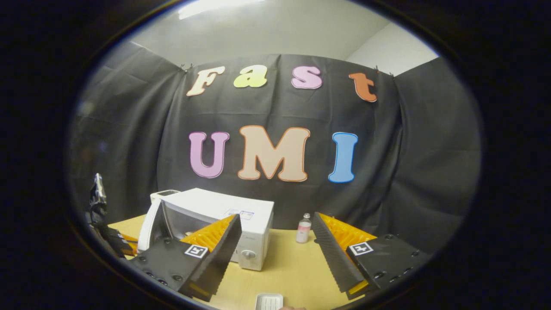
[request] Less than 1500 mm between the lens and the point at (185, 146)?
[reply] Yes
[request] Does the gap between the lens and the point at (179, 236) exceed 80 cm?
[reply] No
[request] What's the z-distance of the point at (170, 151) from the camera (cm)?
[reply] 69.1 cm
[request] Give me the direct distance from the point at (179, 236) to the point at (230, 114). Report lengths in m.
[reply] 0.727 m
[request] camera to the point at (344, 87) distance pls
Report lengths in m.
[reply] 0.633 m
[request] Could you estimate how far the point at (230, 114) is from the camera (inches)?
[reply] 26.8 in
